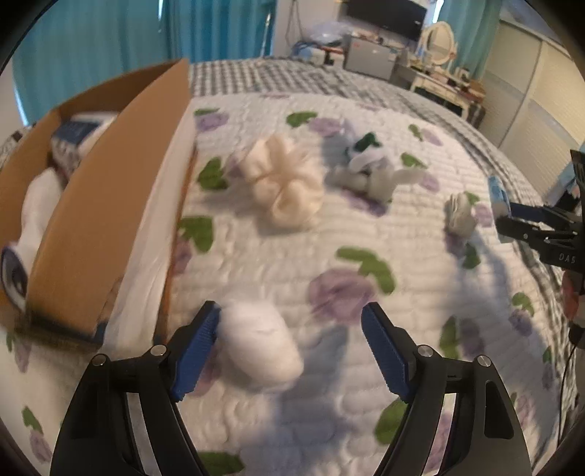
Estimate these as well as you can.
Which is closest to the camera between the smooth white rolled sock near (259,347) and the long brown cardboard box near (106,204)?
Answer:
The long brown cardboard box.
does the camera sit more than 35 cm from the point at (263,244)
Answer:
No.
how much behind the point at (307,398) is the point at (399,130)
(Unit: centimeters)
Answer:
16.7 cm.
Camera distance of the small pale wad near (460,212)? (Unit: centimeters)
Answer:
19.7 cm.
